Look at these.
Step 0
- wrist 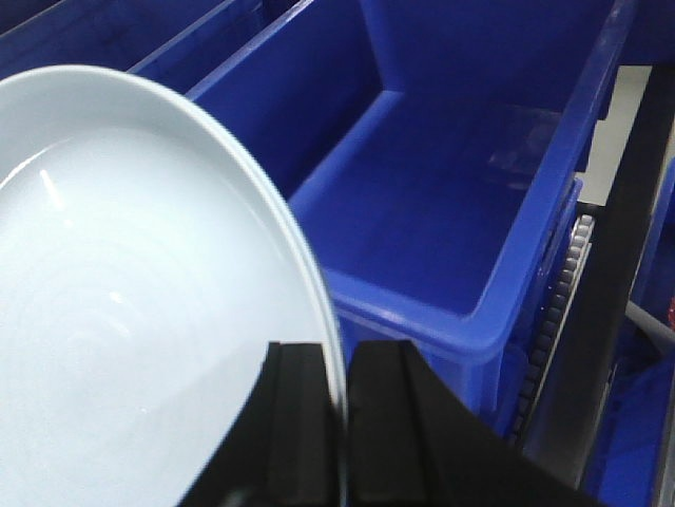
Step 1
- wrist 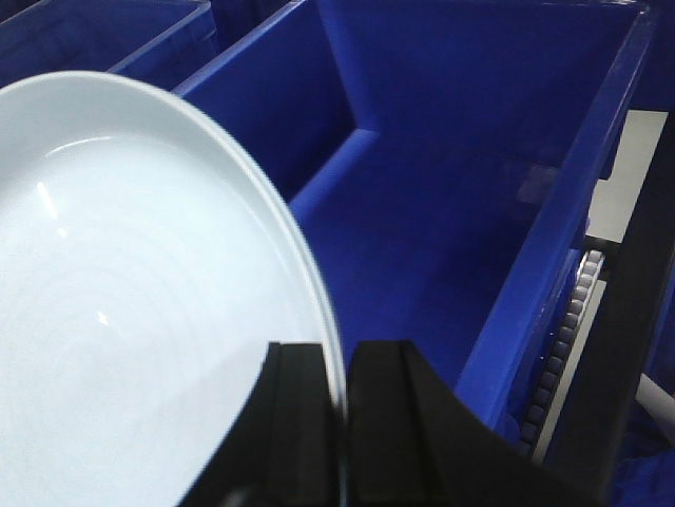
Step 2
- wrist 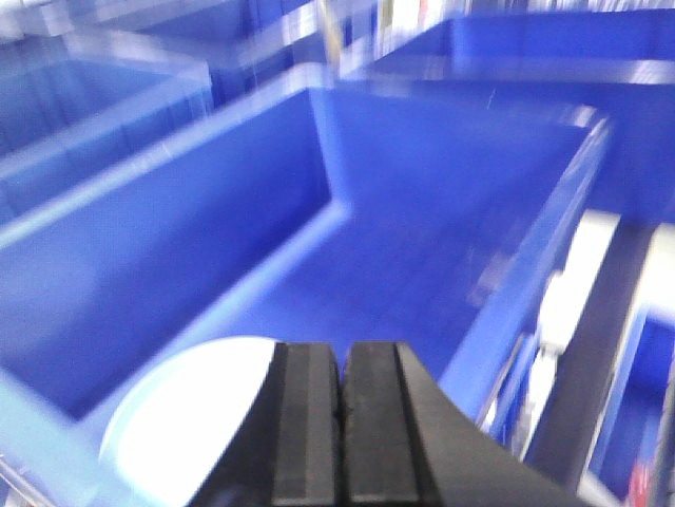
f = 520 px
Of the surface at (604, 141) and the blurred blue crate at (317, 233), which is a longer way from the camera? The blurred blue crate at (317, 233) is farther.
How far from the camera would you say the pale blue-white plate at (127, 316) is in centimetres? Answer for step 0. The camera is 16 cm from the pale blue-white plate at (127, 316).
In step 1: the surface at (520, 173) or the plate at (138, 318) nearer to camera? The plate at (138, 318) is closest.
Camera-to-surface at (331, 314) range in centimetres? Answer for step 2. Looks like 52 cm.
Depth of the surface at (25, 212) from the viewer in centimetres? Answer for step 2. Approximately 50 cm.
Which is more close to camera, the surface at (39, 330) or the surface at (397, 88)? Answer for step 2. The surface at (39, 330) is nearer.
